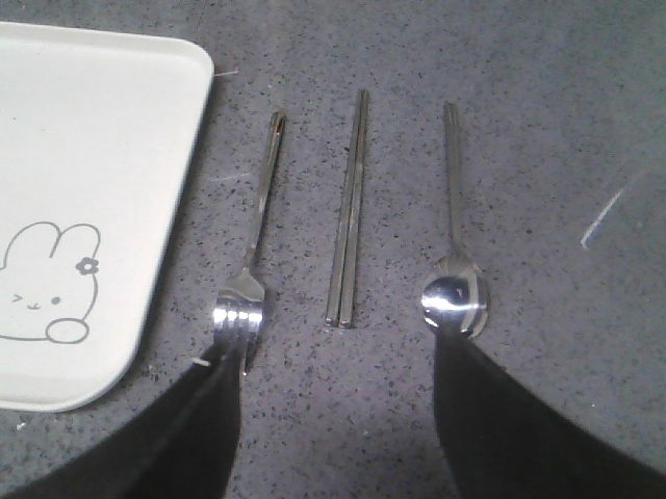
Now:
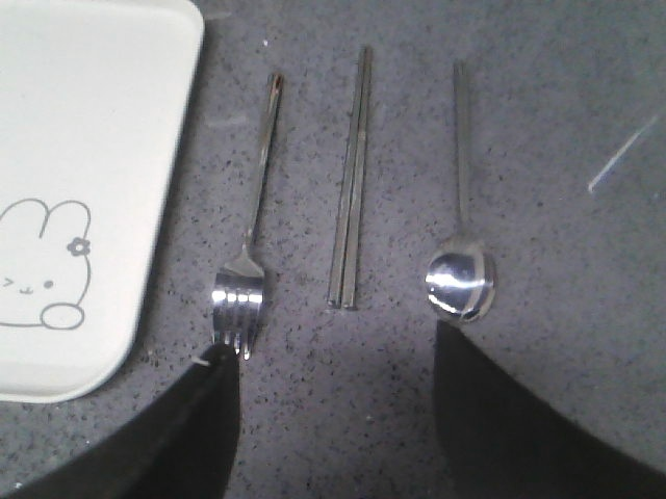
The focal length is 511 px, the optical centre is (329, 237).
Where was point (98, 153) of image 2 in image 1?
[109, 181]
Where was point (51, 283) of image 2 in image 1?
[58, 299]
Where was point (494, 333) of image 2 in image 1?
[489, 351]
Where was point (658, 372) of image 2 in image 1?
[652, 391]
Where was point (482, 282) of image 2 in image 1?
[476, 303]
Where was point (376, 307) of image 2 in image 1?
[373, 325]
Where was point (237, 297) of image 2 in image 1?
[238, 315]
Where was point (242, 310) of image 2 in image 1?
[243, 326]
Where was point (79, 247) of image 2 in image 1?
[88, 266]
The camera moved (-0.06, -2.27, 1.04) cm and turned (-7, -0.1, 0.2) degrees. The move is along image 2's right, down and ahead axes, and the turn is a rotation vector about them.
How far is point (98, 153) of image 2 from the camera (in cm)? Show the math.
Same point in image 1: (109, 181)
Lens distortion: small
Corrected for the turn = (109, 181) rotated by (7, 0.1, -0.2) degrees = (105, 117)
Shift in y = 117 − 153 = -36 px
Pixels from centre = 117 − 237 = -120 px
Depth = (focal length × move down − pixels from centre × move ahead) / shift = (511 × (-2.27) − (-120) × 1.04) / (-36) = (-1159.97 − (-124.8)) / (-36) = -1035.17 / (-36) = 28.8 cm
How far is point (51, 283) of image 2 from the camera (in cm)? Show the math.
Same point in image 1: (58, 299)
Lens distortion: small
Corrected for the turn = (58, 299) rotated by (7, 0.1, -0.2) degrees = (61, 237)
Shift in y = 237 − 283 = -46 px
Pixels from centre = 237 − 237 = 0 px
Depth = (focal length × move down − pixels from centre × move ahead) / shift = (511 × (-2.27) − 0 × 1.04) / (-46) = (-1159.97 − 0) / (-46) = -1159.97 / (-46) = 25.2 cm
